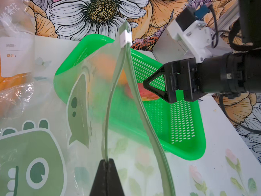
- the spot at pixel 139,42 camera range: 0.619 meters
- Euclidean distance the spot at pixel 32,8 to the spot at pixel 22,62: 0.250 meters
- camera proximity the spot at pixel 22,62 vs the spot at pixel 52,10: the spot at pixel 22,62
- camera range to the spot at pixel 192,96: 0.242 meters
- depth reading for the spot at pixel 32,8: 0.347 meters
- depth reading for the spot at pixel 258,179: 0.517 meters
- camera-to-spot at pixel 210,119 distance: 0.587 meters
